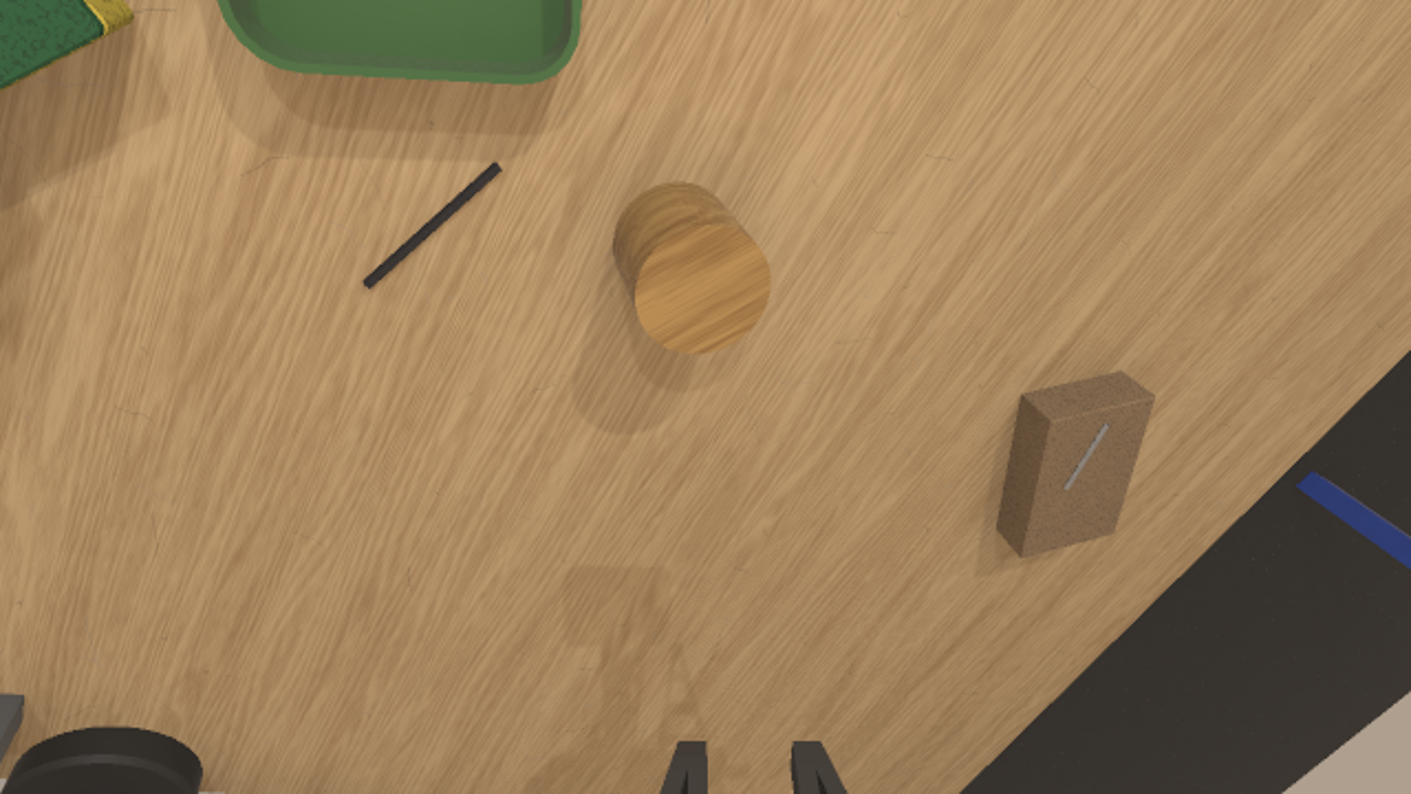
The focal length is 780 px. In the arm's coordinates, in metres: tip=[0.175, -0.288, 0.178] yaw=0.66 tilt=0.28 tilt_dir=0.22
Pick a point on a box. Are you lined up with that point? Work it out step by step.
Box: at (1057, 453)
Where the gripper would land: (565, 210)
Error right in the image ≈ 0.270 m
Error up in the image ≈ -0.155 m
Image right, in the arm's axes = (cos(yaw), sin(yaw)) = (cos(0.66), sin(0.66)) = (0.790, 0.613)
Image up, in the arm's axes = (-sin(yaw), cos(yaw)) = (-0.613, 0.790)
Move = error right × image right + error up × image up = 0.270 × (0.790, 0.613) + (-0.155) × (-0.613, 0.790) = (0.308, 0.043) m
Target = tip + move = (0.175, -0.288) + (0.308, 0.043) = (0.483, -0.245) m
Distance to move = √(0.308² + 0.043²) = 0.311 m
Lined up (within 0.02 m)? 0.311 ≥ 0.02, so no
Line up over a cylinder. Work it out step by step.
Cylinder: at (691, 267)
Where the gripper would land: (565, 210)
Error right in the image ≈ 0.042 m
Error up in the image ≈ -0.007 m
Image right, in the arm's axes = (cos(yaw), sin(yaw)) = (cos(0.66), sin(0.66)) = (0.790, 0.613)
Image up, in the arm's axes = (-sin(yaw), cos(yaw)) = (-0.613, 0.790)
Move = error right × image right + error up × image up = 0.042 × (0.790, 0.613) + (-0.007) × (-0.613, 0.790) = (0.037, 0.020) m
Target = tip + move = (0.175, -0.288) + (0.037, 0.020) = (0.212, -0.268) m
Distance to move = √(0.037² + 0.020²) = 0.042 m
Lined up to begin with (within 0.02 m)? 0.042 ≥ 0.02, so no
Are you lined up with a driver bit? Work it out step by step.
Driver bit: at (433, 226)
Where the gripper would land: (565, 210)
Error right in the image ≈ -0.055 m
Error up in the image ≈ 0.000 m
Image right, in the arm's axes = (cos(yaw), sin(yaw)) = (cos(0.66), sin(0.66)) = (0.790, 0.613)
Image up, in the arm's axes = (-sin(yaw), cos(yaw)) = (-0.613, 0.790)
Move = error right × image right + error up × image up = -0.055 × (0.790, 0.613) + 0.000 × (-0.613, 0.790) = (-0.043, -0.034) m
Target = tip + move = (0.175, -0.288) + (-0.043, -0.034) = (0.132, -0.322) m
Distance to move = √((-0.043)² + (-0.034)²) = 0.055 m
Lined up (within 0.02 m)? 0.055 ≥ 0.02, so no
